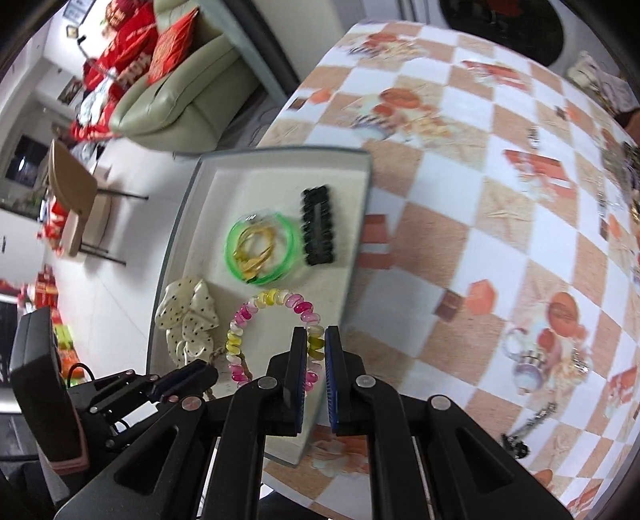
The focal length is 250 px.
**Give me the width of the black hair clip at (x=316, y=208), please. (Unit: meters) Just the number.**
0.028

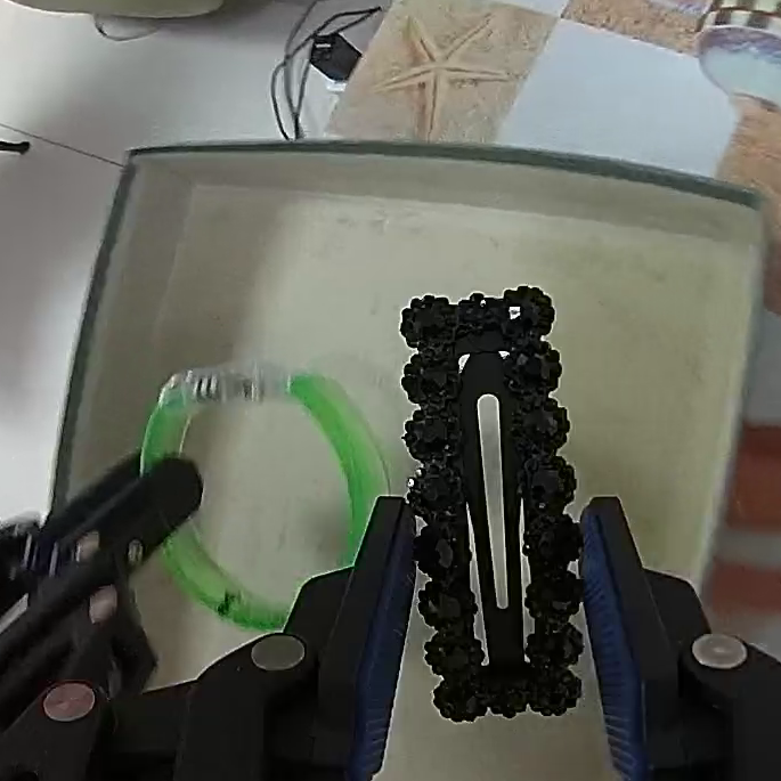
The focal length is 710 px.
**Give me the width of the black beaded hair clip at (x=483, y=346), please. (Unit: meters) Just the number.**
0.027

